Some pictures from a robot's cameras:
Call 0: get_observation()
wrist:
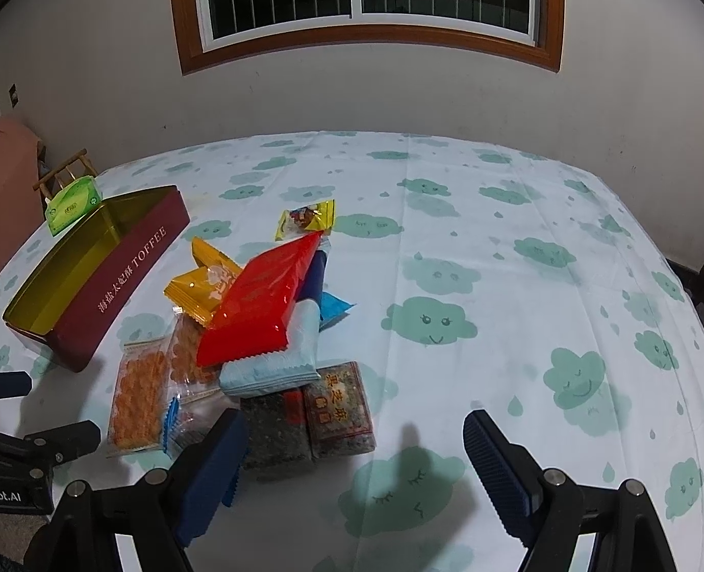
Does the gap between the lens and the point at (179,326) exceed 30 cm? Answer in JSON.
{"value": false}
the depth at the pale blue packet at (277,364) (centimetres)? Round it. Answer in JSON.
{"value_cm": 14}
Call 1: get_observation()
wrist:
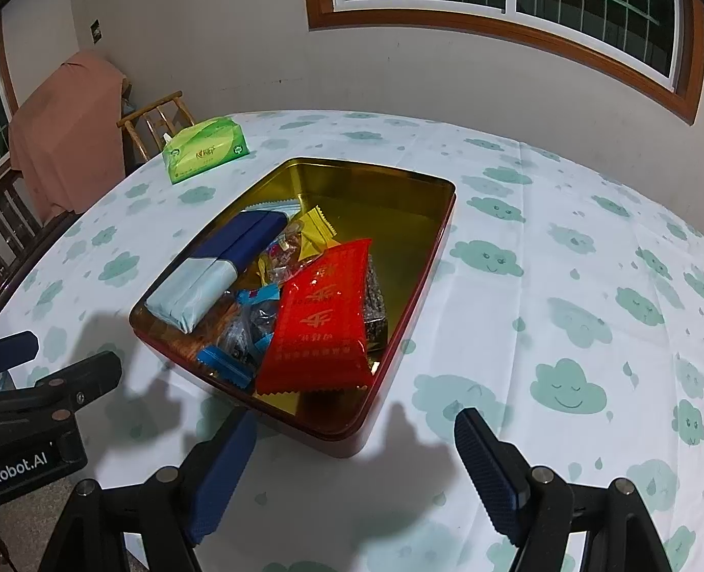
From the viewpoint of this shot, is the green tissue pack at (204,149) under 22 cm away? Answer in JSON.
{"value": false}
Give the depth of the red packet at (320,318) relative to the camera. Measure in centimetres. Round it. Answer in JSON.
{"value_cm": 17}
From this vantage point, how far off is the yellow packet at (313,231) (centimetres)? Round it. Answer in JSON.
{"value_cm": 19}
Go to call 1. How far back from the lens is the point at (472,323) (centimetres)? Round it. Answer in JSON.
{"value_cm": 22}
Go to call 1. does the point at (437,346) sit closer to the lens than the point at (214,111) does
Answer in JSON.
{"value": true}
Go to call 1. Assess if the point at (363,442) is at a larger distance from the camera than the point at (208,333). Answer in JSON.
{"value": false}
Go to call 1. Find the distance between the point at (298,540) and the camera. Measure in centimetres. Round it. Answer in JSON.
{"value_cm": 13}
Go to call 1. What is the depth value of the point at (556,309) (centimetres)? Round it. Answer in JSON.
{"value_cm": 22}
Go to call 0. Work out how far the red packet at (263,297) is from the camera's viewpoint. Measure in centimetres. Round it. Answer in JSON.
{"value_cm": 16}
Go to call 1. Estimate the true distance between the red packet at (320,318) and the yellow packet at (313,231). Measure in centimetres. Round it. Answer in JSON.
{"value_cm": 6}
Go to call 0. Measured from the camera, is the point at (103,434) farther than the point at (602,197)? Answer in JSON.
{"value": false}
